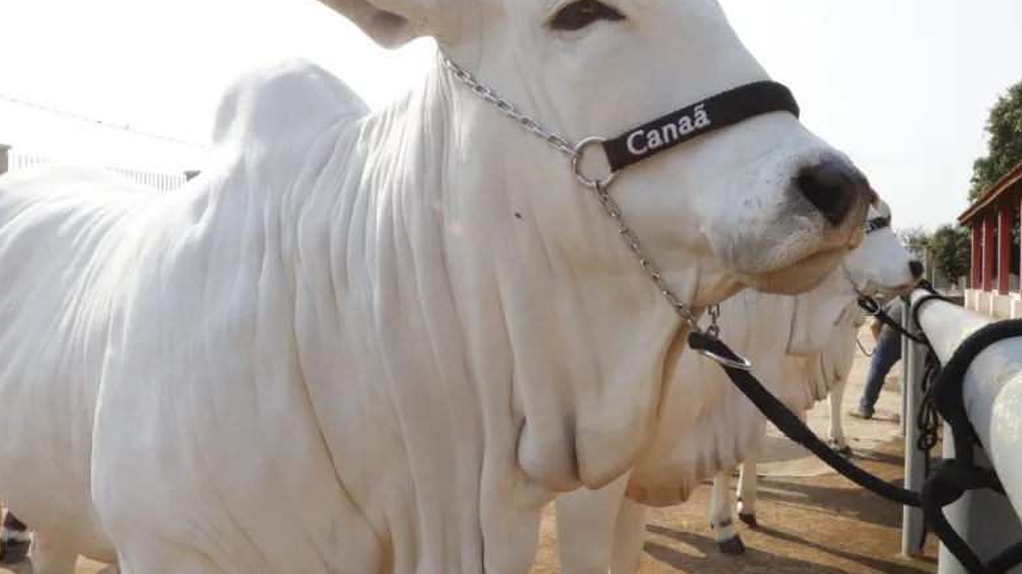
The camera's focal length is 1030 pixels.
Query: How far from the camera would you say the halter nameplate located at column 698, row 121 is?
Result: 117.3 centimeters.
